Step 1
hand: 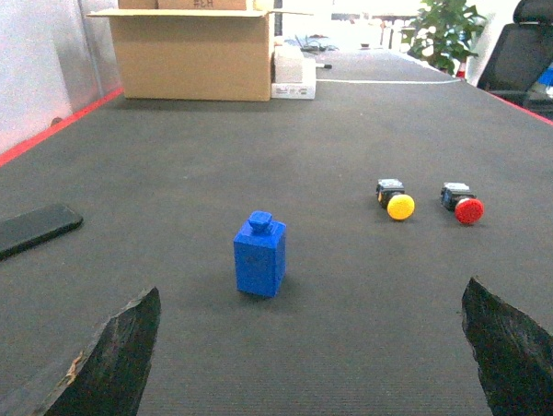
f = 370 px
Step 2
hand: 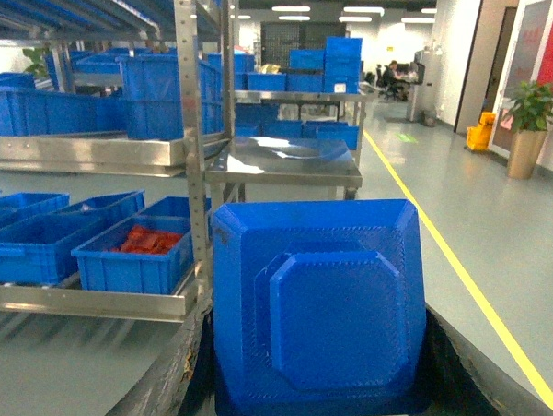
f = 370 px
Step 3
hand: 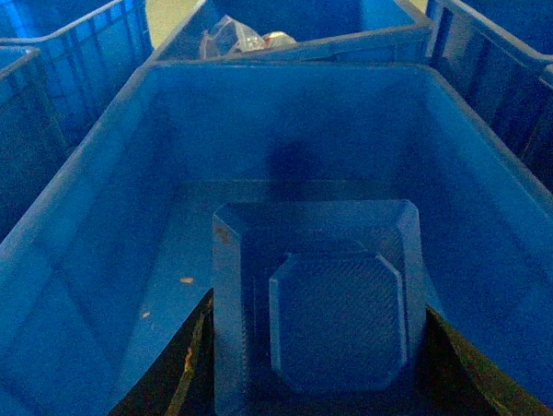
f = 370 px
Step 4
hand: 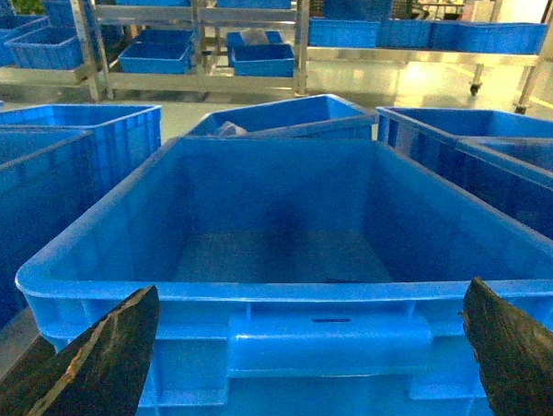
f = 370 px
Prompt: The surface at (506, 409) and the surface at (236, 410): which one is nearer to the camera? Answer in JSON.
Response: {"answer": "surface at (506, 409)"}

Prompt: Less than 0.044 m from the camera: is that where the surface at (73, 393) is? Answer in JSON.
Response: {"answer": false}

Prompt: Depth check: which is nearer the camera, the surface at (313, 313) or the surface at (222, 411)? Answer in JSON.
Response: {"answer": "surface at (313, 313)"}

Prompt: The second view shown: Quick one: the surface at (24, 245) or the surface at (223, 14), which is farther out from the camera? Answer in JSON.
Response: {"answer": "surface at (223, 14)"}

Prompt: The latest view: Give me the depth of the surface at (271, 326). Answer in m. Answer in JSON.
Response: {"answer_m": 0.179}

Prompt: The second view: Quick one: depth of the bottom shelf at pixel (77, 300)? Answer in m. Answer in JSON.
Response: {"answer_m": 1.331}

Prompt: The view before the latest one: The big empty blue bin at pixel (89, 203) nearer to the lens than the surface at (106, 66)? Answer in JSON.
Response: {"answer": true}

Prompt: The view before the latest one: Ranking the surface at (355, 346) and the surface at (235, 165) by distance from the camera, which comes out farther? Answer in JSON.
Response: {"answer": "surface at (235, 165)"}

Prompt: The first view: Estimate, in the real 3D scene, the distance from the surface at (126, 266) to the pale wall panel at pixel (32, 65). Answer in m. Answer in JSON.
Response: {"answer_m": 0.712}

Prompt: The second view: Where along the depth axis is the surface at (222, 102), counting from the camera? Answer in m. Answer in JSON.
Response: {"answer_m": 1.809}

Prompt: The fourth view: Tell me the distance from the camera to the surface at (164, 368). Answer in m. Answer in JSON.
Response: {"answer_m": 0.197}

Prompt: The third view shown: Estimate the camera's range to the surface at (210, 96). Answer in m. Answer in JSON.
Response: {"answer_m": 0.438}

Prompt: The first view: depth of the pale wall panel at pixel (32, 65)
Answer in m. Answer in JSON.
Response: {"answer_m": 0.894}

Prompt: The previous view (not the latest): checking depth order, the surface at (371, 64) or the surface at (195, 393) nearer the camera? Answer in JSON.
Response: {"answer": "surface at (195, 393)"}

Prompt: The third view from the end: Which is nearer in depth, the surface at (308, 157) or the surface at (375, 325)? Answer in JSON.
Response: {"answer": "surface at (375, 325)"}

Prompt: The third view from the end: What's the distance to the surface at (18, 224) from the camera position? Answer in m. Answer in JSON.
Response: {"answer_m": 1.564}

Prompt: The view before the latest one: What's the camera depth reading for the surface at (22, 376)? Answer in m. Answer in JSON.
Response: {"answer_m": 0.190}

